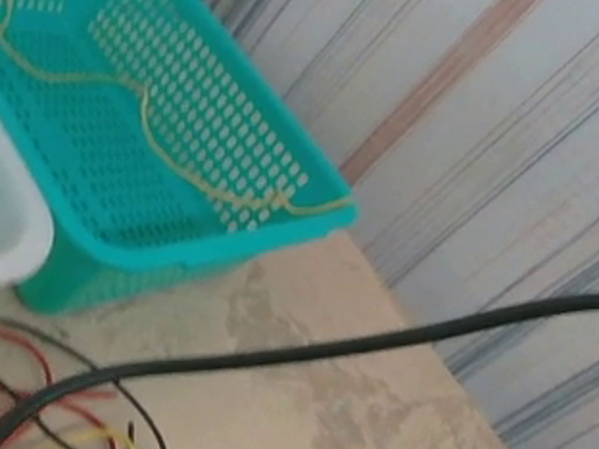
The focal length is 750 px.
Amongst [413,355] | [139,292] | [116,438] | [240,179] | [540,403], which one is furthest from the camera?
[540,403]

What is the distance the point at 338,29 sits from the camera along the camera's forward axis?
0.814 meters

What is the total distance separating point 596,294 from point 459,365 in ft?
0.496

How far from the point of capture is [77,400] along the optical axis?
41.6cm

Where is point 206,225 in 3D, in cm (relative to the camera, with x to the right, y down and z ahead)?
(-7.4, 0.1, 59.3)

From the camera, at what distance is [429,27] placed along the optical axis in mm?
761

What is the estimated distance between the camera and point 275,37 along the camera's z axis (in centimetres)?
85.8

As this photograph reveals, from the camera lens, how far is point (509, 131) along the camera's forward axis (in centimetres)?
72.5

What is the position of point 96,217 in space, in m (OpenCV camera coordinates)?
(-0.144, -0.005, 0.521)

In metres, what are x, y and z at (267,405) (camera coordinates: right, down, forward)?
(-0.022, 0.125, 0.517)

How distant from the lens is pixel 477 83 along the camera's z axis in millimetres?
739

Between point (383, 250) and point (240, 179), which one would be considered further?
point (383, 250)

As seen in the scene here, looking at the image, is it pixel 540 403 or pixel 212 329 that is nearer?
pixel 212 329

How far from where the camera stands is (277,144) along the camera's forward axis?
0.578 m

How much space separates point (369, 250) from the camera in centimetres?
81.5

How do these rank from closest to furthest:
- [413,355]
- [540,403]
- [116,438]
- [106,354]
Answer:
[116,438] → [106,354] → [413,355] → [540,403]

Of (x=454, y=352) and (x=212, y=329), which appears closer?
(x=212, y=329)

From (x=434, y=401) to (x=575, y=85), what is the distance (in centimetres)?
29.9

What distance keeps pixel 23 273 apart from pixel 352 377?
343 mm

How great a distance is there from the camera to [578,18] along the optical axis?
687mm

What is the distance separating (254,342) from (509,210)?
30.4 centimetres

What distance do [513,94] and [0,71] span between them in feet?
1.492

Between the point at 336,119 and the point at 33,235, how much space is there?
532 millimetres
